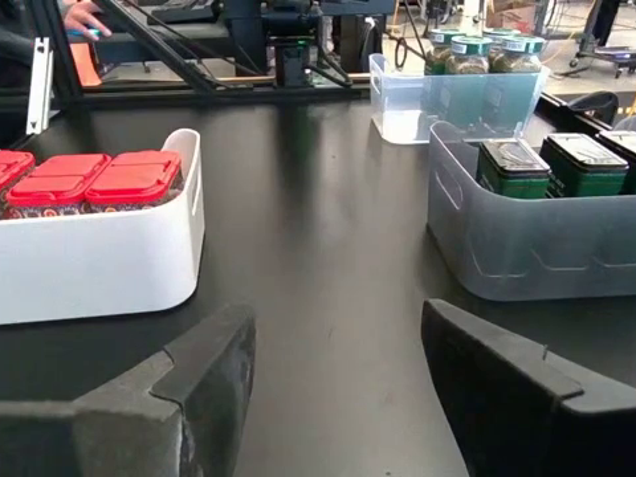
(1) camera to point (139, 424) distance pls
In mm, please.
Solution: 50 millimetres
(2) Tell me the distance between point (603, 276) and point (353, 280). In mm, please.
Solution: 165 millimetres
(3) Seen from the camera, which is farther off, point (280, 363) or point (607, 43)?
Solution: point (607, 43)
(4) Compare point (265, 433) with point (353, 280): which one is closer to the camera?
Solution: point (265, 433)
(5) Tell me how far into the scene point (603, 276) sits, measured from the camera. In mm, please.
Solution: 288 millimetres
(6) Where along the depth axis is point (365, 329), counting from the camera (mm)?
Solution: 275 millimetres
